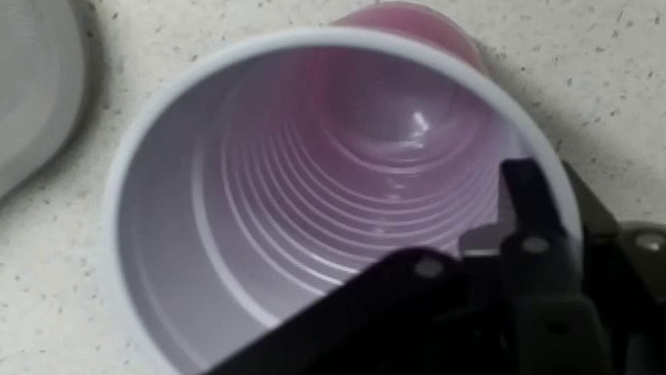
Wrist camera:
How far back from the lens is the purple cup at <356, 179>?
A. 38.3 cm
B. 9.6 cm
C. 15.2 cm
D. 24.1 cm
D.
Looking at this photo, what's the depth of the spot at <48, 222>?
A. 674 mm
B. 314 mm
B.
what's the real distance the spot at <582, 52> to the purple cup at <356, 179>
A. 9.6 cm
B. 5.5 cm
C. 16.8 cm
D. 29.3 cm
A.
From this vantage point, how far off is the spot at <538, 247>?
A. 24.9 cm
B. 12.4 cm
B.
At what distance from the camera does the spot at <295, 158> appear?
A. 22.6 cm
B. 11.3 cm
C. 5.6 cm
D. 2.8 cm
A.
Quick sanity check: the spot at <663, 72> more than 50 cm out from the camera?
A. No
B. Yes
A.
